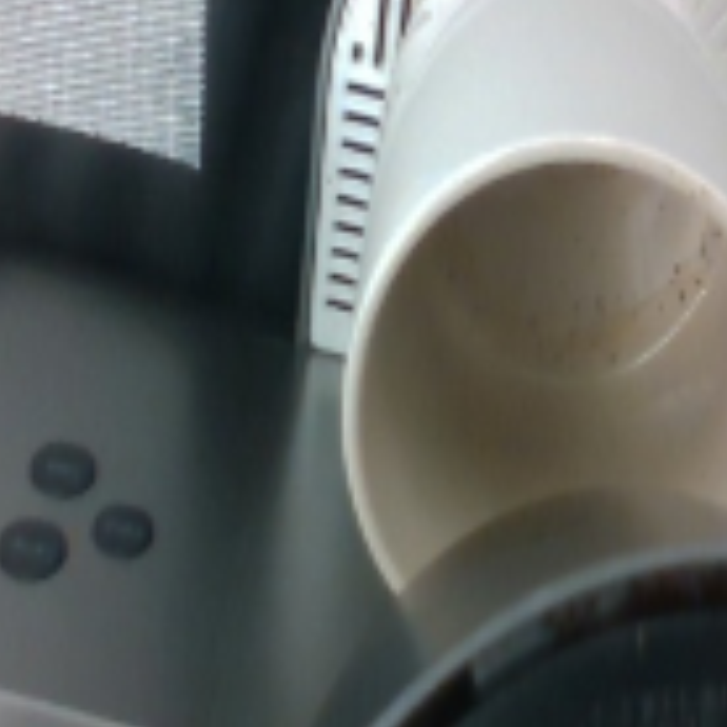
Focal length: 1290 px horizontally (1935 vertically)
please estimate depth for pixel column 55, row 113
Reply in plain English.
Along the camera's viewing axis, pixel column 55, row 113 is 38.7 centimetres out.

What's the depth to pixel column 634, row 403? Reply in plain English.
In this image, the depth of pixel column 634, row 403 is roughly 34.0 centimetres.

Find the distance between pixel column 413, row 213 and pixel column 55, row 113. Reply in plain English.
The actual distance between pixel column 413, row 213 and pixel column 55, row 113 is close to 16.9 centimetres.

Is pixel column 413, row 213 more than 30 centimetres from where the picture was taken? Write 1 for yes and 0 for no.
0

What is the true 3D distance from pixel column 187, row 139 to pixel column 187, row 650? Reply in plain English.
The distance from pixel column 187, row 139 to pixel column 187, row 650 is 12.2 centimetres.

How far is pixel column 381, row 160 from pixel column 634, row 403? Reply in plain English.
distance from pixel column 381, row 160 to pixel column 634, row 403 is roughly 8.3 centimetres

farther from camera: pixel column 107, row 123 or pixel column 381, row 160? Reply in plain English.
Of the pair pixel column 107, row 123 and pixel column 381, row 160, the one farther out is pixel column 107, row 123.

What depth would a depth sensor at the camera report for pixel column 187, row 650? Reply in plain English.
Looking through the camera, pixel column 187, row 650 is about 29.8 centimetres away.

